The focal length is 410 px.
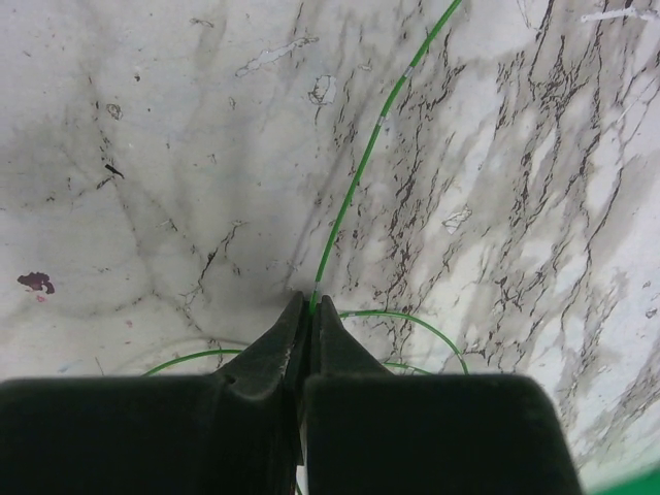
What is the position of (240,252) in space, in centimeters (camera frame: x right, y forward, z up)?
(-3.1, 13.6, -0.1)

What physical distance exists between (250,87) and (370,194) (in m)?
0.051

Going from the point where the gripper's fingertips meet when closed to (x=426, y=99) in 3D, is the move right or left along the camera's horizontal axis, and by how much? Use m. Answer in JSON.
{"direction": "right", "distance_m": 0.035}

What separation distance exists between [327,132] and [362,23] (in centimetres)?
3.1

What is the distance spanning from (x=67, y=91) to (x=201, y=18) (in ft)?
0.127

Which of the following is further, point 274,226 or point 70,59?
point 274,226

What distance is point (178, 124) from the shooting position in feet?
0.364

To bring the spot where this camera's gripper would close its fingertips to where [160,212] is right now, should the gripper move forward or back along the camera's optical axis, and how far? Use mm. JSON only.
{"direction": "back", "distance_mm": 27}

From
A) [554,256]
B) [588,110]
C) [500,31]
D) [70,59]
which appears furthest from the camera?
[554,256]

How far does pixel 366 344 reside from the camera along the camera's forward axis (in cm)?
17.3

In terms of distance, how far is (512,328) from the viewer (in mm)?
192

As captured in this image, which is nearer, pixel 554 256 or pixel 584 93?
pixel 584 93

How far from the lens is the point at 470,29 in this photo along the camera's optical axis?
11.7 cm

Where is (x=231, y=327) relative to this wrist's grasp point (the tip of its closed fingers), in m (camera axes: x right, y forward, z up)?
(-0.032, 0.002, -0.009)

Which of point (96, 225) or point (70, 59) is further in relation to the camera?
point (96, 225)

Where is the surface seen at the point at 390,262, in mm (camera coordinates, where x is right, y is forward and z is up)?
(22, 153, -5)

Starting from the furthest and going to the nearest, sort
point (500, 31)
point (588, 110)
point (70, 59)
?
point (588, 110)
point (500, 31)
point (70, 59)

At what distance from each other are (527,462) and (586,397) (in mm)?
266

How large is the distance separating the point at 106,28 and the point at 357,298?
115 mm

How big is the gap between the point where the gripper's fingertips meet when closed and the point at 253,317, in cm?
2.5

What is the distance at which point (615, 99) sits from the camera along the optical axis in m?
0.140

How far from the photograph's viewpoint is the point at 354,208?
5.43 inches

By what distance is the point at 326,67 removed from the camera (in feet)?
0.370

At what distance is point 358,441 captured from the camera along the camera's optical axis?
3.0 cm

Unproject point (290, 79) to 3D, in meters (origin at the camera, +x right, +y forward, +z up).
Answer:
(-0.012, 0.112, 0.047)

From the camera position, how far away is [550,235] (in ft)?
0.546

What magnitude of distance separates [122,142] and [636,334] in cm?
26.3
